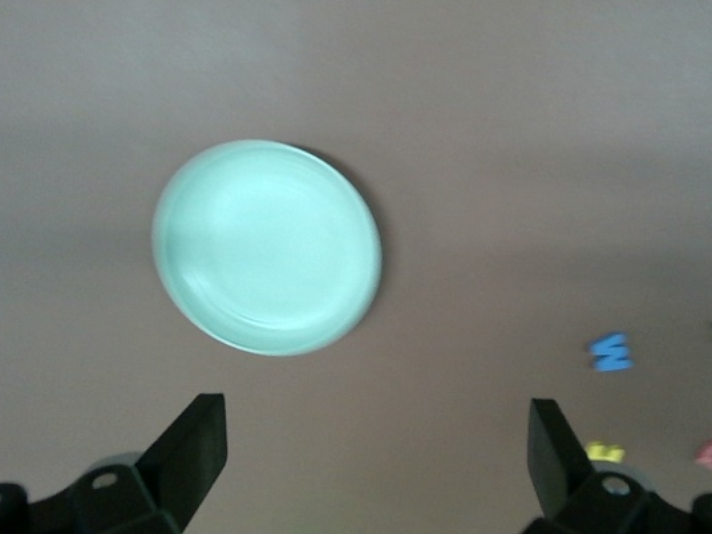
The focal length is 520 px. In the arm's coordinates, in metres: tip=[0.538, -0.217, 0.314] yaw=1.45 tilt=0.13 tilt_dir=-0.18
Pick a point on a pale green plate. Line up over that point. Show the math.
Pale green plate: at (266, 239)
Where the gripper would land: (401, 220)
Gap right in the image ≈ -0.127 m
Gap up in the image ≈ -0.015 m
Image right, in the arm's axes = (cos(yaw), sin(yaw)) = (cos(1.45), sin(1.45)) = (0.121, 0.993)
Image up, in the arm's axes = (-sin(yaw), cos(yaw)) = (-0.993, 0.121)
Move = gap right · image right + gap up · image up = -0.127 · (0.121, 0.993) + (-0.015) · (-0.993, 0.121) = (0.000, -0.128) m
New position = tip + move = (0.538, -0.217) + (0.000, -0.128) = (0.538, -0.345) m
Length of the move = √(0.000² + (-0.128)²) = 0.128 m
Lined up before moving (within 0.02 m)? 0.128 ≥ 0.02, so no
